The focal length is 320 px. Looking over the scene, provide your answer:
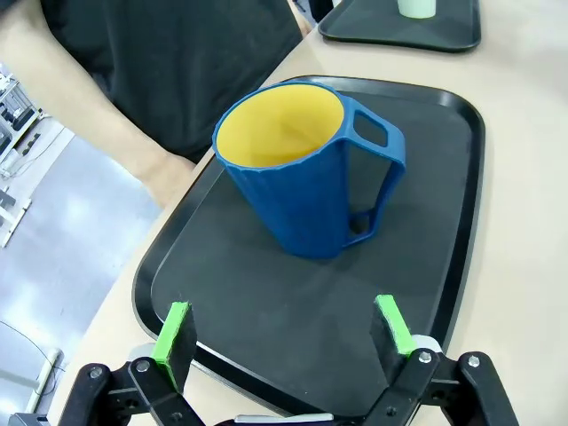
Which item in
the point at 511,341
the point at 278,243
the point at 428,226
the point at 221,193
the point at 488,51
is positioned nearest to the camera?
the point at 511,341

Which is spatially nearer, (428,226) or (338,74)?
(428,226)

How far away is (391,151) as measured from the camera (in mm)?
167

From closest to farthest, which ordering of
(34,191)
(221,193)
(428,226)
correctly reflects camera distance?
(428,226)
(221,193)
(34,191)

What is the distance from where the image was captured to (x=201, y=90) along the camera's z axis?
0.403 meters

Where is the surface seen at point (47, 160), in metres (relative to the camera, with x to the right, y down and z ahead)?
(-2.239, -0.553, 2.440)

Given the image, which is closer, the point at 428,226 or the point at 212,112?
the point at 428,226

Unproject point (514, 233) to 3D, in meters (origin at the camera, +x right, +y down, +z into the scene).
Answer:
(0.188, 0.013, 0.214)

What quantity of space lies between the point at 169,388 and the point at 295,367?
144mm

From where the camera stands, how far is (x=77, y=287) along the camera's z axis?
1486 mm

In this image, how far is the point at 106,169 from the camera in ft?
6.630

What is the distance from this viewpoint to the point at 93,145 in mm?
354

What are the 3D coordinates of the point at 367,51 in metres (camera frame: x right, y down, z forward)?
(0.121, -0.239, 0.408)

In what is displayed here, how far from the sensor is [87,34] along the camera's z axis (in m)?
0.297

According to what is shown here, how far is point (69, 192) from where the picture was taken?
2.024 metres

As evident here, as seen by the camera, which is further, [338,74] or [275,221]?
[338,74]

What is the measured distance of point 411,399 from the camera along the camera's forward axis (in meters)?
0.072

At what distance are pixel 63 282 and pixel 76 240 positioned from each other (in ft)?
0.930

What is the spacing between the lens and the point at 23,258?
1.786 m

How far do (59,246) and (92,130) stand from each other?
185.8 cm

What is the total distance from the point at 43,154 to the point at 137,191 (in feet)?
5.847

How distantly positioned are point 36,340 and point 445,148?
2048 mm

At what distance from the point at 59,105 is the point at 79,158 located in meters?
2.437
